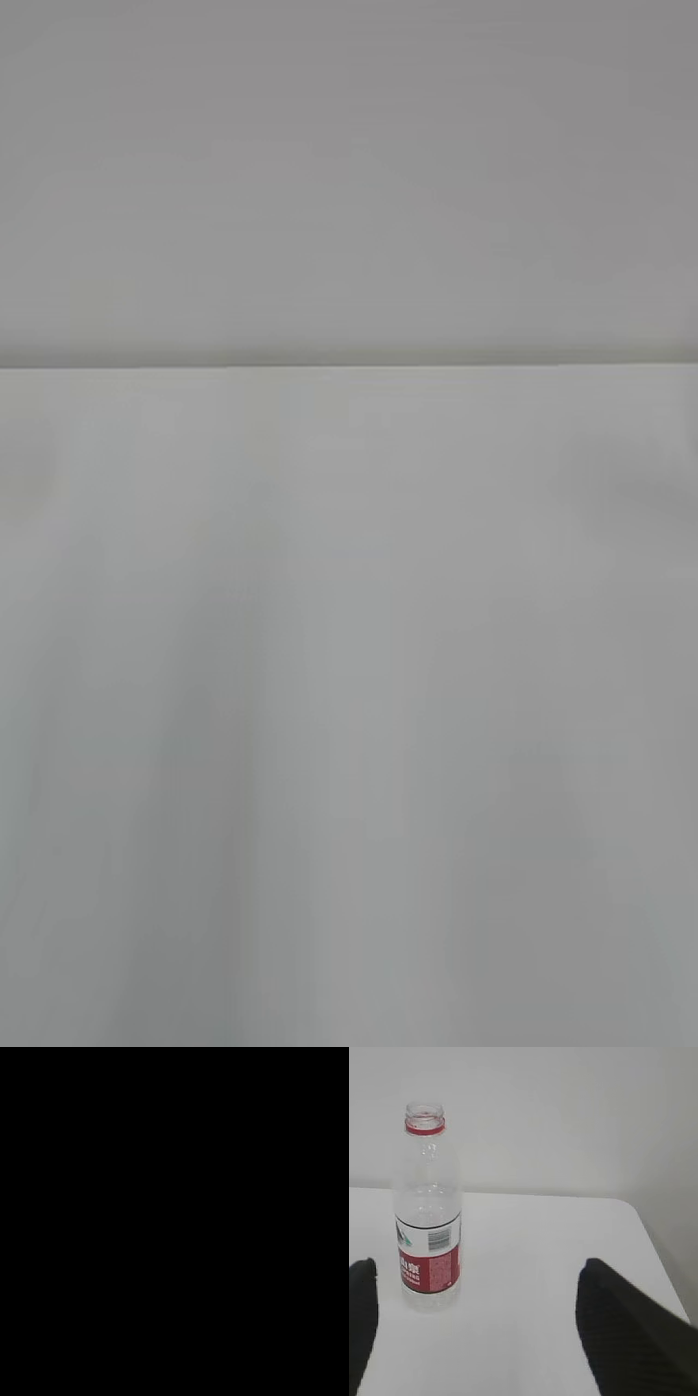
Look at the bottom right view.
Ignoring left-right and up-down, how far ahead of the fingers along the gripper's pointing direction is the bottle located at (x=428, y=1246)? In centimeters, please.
Approximately 20.1 centimeters.

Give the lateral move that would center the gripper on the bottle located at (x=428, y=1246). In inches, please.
That's 1.5 inches to the left.

